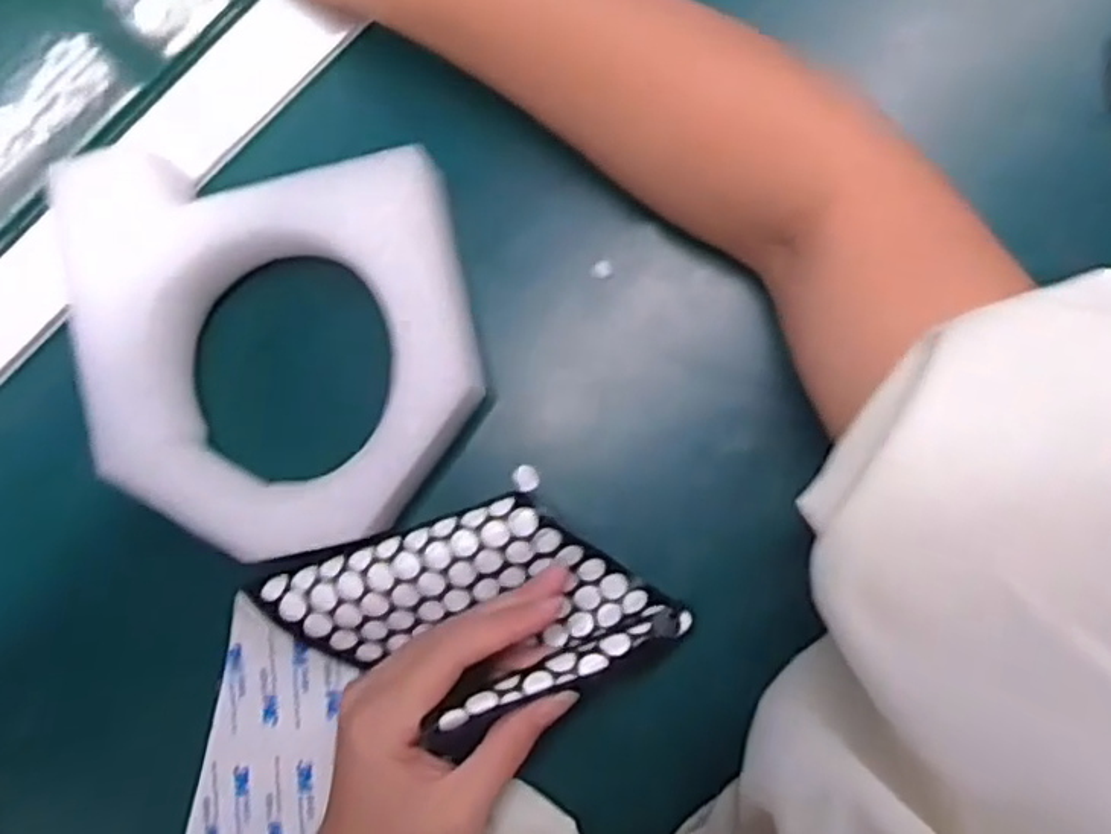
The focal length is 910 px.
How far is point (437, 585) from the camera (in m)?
0.31
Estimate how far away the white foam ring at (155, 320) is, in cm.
36.2
